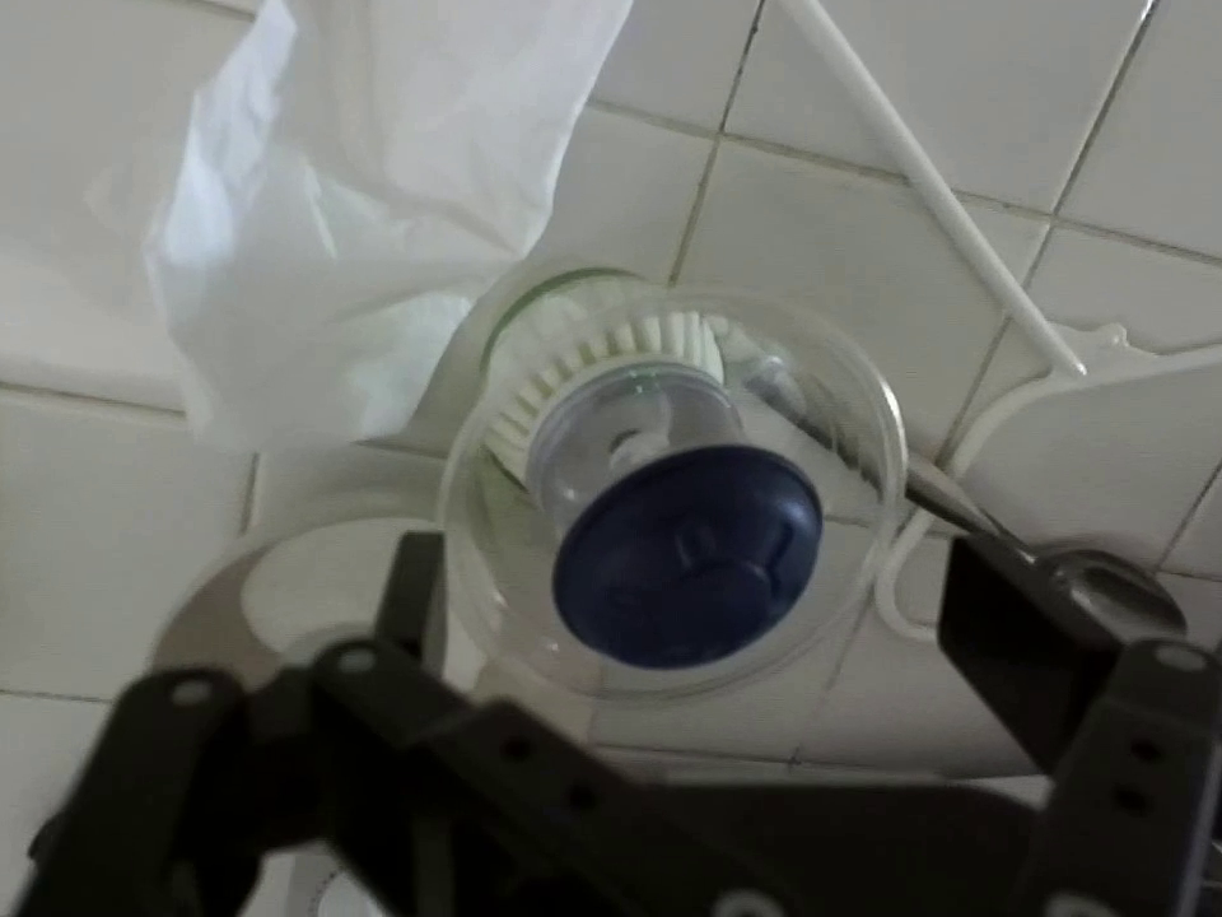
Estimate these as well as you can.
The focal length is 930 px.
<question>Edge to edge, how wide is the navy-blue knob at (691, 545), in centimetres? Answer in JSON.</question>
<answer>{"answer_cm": 6}</answer>
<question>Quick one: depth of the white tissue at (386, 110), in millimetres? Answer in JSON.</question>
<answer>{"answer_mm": 236}</answer>
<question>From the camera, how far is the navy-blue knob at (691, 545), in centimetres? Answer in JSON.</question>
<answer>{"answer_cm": 18}</answer>
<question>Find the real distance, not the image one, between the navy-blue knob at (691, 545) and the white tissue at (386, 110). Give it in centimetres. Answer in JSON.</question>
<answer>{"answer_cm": 14}</answer>
